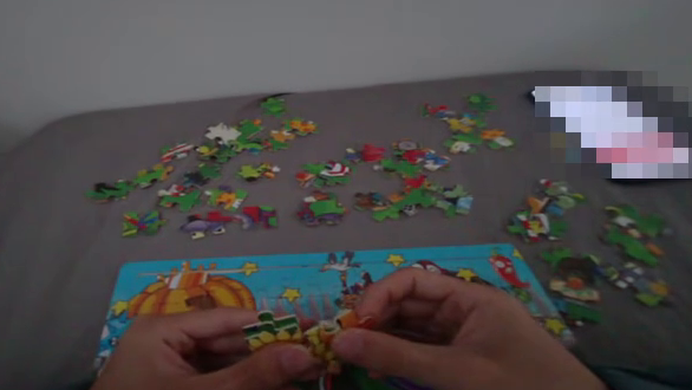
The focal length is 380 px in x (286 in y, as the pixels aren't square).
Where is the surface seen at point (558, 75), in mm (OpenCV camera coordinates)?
(245, -194, 498)

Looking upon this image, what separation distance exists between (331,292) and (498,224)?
6.03 inches

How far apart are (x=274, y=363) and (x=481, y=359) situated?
9.0 cm

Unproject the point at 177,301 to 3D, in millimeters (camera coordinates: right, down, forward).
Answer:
(-121, 101, 263)

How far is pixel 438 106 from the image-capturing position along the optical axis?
43.2cm

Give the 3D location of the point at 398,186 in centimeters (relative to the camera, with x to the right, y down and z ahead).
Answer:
(4.3, -1.2, 35.4)

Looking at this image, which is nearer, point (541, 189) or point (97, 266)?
point (97, 266)

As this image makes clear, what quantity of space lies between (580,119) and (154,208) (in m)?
0.42

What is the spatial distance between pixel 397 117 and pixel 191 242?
0.27m

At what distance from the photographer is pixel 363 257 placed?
30.6 centimetres

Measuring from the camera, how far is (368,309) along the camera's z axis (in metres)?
0.21

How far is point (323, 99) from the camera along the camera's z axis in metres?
0.42

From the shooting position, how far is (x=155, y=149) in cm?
35.1

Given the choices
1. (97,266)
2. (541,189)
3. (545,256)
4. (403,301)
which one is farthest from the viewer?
(541,189)

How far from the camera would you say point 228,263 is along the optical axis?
289mm

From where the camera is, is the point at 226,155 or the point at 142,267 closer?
the point at 142,267

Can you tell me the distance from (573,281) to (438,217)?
0.323 feet

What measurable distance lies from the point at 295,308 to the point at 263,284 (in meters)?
0.03

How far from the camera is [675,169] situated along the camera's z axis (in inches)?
15.32

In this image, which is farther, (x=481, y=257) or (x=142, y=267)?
(x=481, y=257)

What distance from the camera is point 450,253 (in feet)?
1.04

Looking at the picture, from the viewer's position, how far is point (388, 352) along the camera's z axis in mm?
193

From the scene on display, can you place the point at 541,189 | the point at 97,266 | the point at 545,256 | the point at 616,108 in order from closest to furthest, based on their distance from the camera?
the point at 97,266 < the point at 545,256 < the point at 541,189 < the point at 616,108
